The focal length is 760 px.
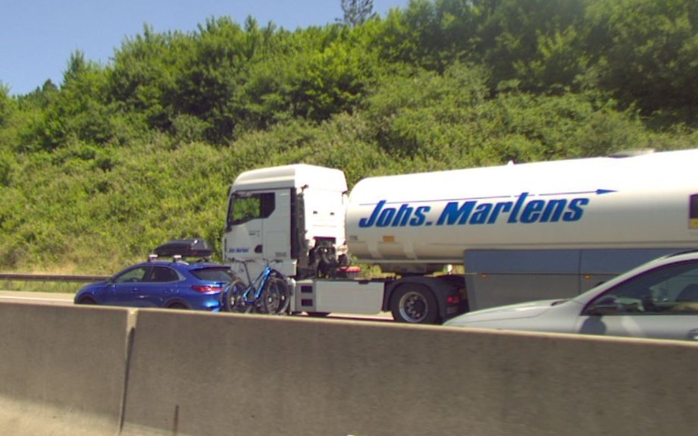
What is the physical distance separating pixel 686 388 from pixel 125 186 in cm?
3816

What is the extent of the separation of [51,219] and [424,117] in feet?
68.0

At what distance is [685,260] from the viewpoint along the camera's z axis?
21.1ft

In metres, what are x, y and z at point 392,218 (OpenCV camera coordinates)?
(0.82, 0.02, 16.05)

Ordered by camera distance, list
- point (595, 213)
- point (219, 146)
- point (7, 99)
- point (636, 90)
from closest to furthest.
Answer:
point (595, 213) → point (636, 90) → point (219, 146) → point (7, 99)

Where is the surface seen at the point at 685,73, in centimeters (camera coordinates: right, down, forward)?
(1186, -503, 3066)

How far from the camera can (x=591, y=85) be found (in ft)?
111

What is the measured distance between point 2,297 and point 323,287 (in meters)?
11.2

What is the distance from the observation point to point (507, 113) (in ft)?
107

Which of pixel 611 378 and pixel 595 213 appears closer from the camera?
pixel 611 378

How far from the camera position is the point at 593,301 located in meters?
6.61

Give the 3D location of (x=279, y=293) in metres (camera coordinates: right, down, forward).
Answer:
(-1.27, 1.31, 13.60)

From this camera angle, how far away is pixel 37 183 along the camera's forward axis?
43771mm

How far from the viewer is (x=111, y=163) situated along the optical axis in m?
42.9

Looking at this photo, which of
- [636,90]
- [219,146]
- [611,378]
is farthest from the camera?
[219,146]

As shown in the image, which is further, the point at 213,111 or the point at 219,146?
the point at 213,111

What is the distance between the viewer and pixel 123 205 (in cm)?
3776

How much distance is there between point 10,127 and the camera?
58.0m

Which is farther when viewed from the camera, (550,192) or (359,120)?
(359,120)

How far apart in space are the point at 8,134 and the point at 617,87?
43.8 meters

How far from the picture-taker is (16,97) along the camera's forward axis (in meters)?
63.1

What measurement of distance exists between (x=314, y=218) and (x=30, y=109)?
5399 centimetres

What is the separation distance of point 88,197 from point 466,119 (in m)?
21.1
